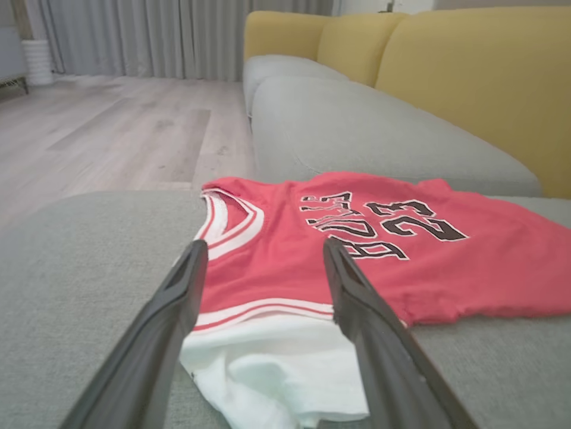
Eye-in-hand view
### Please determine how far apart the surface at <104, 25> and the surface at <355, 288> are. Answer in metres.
3.851

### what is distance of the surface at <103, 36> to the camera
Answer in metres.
2.878

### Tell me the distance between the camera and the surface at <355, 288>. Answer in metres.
0.083

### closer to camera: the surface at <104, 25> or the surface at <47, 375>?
surface at <47, 375>

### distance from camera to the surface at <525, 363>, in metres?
0.185

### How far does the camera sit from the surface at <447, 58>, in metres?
1.015

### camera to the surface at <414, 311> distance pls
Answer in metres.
0.199

